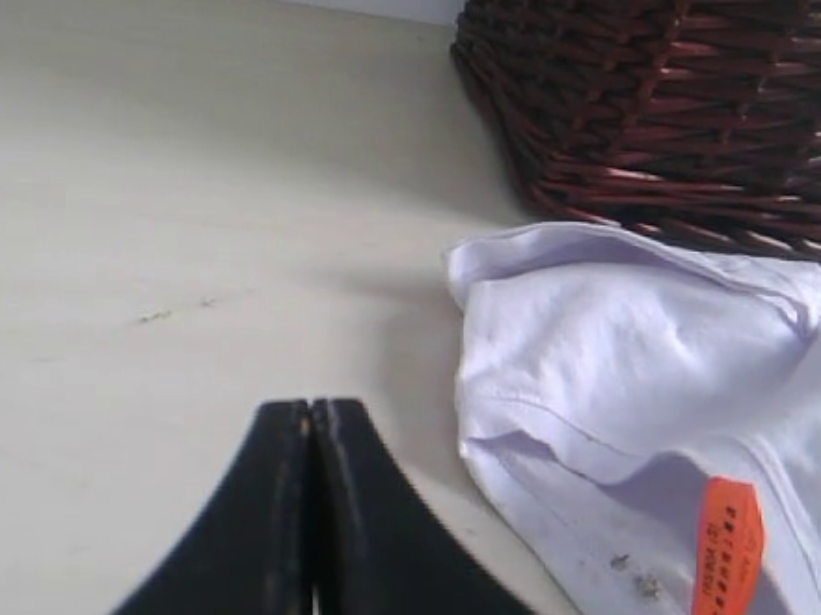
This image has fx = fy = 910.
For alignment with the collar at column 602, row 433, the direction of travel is right.
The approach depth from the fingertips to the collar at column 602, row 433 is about 21.2 cm.
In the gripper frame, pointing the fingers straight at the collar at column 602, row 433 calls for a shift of 11.8 cm to the right and 13.4 cm down.
